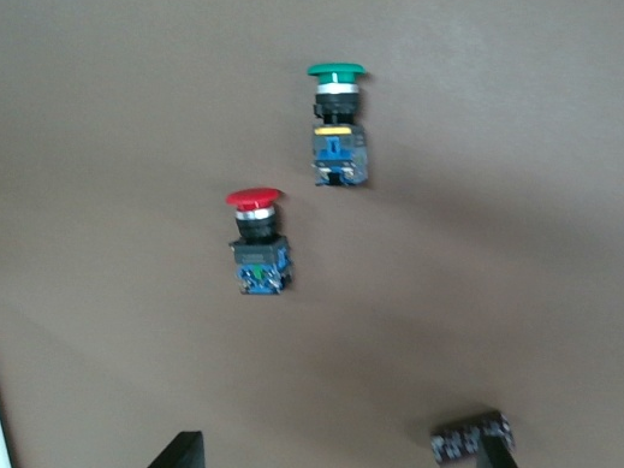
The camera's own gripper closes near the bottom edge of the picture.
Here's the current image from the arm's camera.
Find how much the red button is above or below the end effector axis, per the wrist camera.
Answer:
96 millimetres up
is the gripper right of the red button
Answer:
Yes
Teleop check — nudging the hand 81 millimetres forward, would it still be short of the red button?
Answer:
Yes
